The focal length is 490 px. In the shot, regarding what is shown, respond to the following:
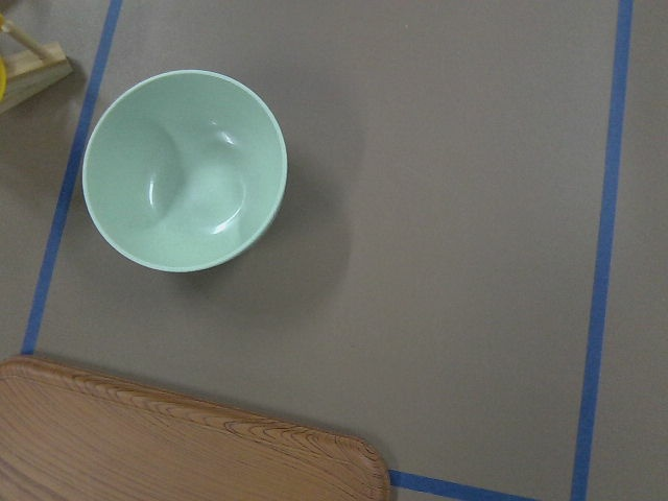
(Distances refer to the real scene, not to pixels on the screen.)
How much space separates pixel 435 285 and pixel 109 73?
0.304 metres

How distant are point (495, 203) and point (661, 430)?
0.605 ft

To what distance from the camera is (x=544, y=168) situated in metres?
0.349

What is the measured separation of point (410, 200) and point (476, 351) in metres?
0.115

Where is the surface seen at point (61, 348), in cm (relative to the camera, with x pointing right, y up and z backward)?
(-20.2, -7.0, -35.8)

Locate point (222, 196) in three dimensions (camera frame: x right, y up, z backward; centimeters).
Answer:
(-7.9, 4.0, -34.3)

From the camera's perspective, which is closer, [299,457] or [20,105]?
[299,457]

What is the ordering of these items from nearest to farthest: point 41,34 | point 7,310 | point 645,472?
point 645,472 → point 7,310 → point 41,34

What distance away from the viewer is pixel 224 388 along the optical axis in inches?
13.37

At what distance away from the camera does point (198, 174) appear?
0.342 meters

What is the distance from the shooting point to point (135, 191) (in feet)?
1.077

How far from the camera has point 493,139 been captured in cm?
35.5

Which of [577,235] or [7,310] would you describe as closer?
[577,235]

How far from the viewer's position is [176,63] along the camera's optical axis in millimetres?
383

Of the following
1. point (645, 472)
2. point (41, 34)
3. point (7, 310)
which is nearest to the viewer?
point (645, 472)

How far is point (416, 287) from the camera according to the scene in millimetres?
344

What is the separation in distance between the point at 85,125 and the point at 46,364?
0.185 metres

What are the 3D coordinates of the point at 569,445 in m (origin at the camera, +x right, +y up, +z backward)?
(0.155, -0.127, -0.320)

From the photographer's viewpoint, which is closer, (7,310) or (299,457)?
(299,457)

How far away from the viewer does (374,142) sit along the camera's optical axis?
0.361m

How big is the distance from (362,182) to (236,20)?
16.8 cm

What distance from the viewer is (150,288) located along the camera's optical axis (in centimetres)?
35.9

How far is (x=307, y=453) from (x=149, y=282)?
0.549ft
